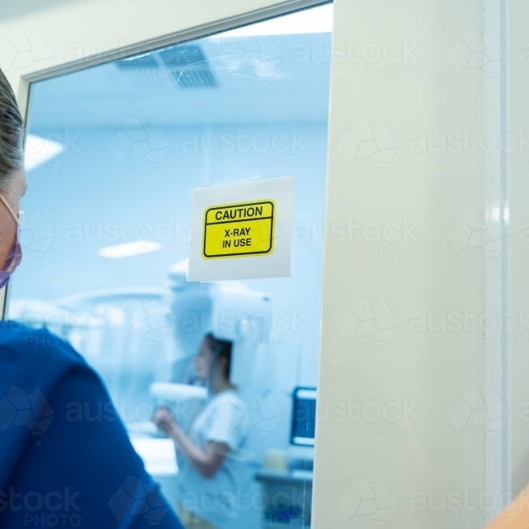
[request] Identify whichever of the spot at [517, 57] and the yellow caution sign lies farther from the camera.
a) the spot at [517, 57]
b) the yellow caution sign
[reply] b
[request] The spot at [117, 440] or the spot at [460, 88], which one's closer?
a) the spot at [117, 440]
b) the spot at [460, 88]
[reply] a
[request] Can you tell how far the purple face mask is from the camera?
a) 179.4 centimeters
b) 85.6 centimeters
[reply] b
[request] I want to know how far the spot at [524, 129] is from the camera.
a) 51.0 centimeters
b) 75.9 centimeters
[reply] b
